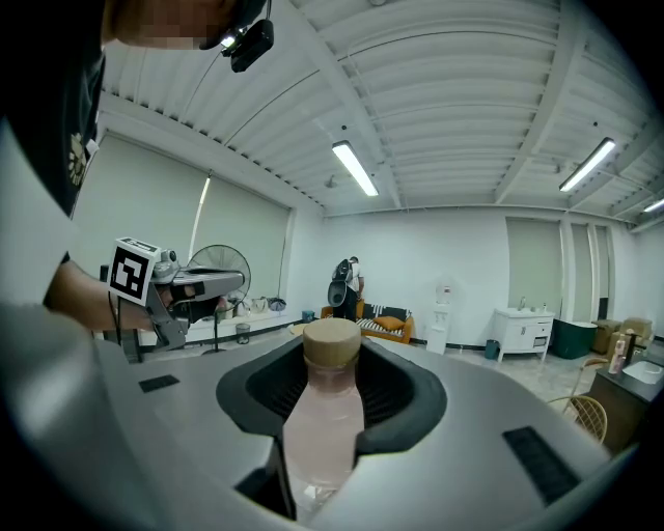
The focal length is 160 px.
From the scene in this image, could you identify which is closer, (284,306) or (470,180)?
(470,180)

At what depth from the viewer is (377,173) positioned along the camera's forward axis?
2.338 meters

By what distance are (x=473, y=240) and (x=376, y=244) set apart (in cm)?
194.7

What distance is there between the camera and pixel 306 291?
3711 mm

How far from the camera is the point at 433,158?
1723 millimetres

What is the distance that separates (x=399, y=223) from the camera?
3135 millimetres

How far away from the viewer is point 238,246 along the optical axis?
2487mm

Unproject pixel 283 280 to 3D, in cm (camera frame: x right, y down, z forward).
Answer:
(-104.4, 41.2, 326.3)

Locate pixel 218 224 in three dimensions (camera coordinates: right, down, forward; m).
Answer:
(-1.821, -0.584, 2.167)

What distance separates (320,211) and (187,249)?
2.966m

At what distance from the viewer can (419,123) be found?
1.258 metres

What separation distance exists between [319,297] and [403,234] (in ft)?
7.987

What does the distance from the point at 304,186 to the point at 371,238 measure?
1800 millimetres

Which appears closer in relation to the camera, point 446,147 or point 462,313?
point 446,147

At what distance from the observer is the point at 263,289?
296.5 centimetres

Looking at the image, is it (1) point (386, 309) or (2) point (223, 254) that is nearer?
(2) point (223, 254)

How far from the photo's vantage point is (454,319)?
7.839ft
